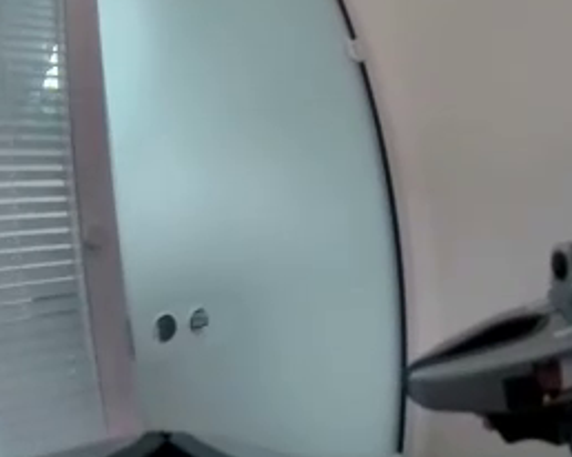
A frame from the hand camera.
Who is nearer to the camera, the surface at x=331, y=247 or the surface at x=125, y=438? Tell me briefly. The surface at x=125, y=438 is nearer.
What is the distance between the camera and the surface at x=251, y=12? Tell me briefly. About 29.1 inches from the camera.
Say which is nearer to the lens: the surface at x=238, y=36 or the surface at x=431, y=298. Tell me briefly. The surface at x=238, y=36 is nearer.
